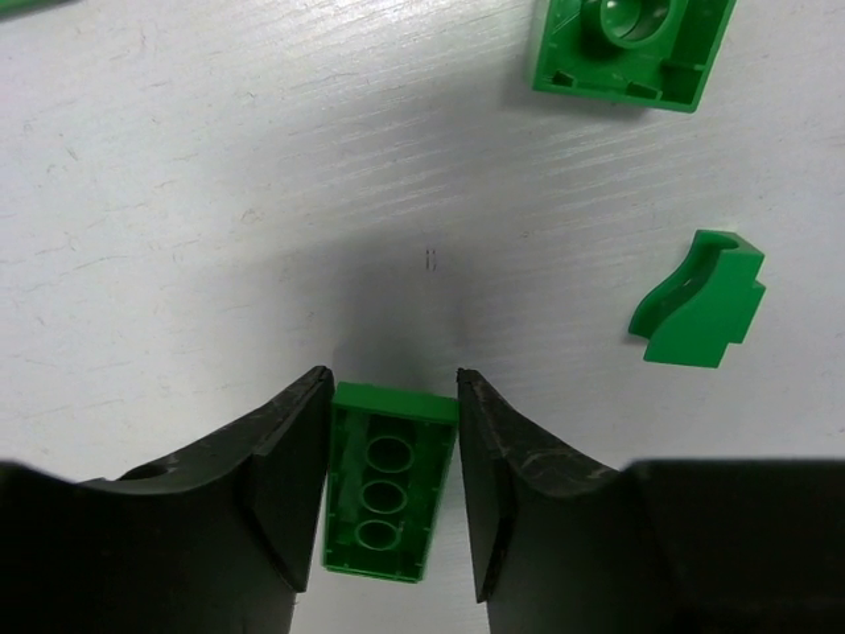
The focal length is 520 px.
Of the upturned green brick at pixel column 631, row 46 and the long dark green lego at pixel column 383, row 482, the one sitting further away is the long dark green lego.
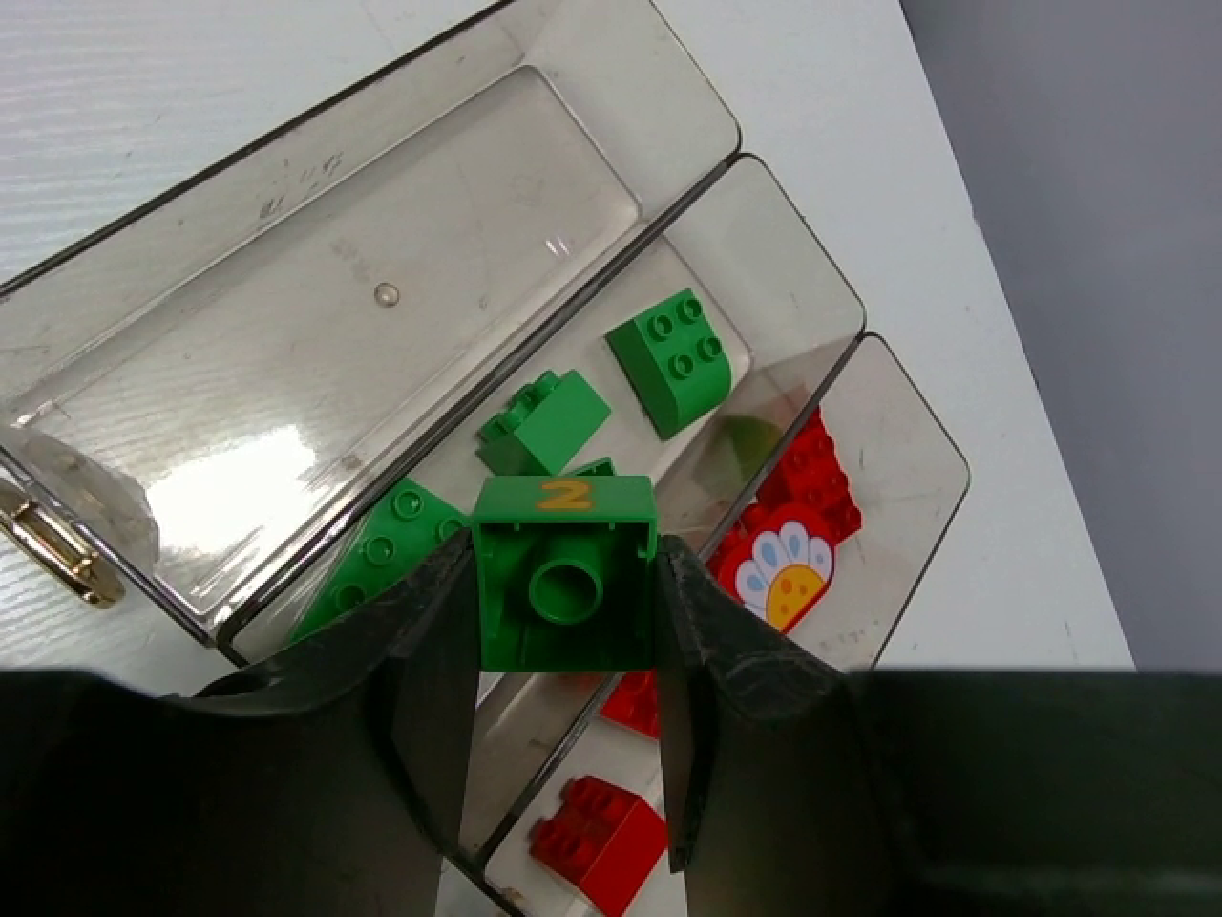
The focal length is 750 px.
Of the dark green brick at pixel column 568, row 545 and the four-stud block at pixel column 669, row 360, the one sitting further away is the four-stud block.
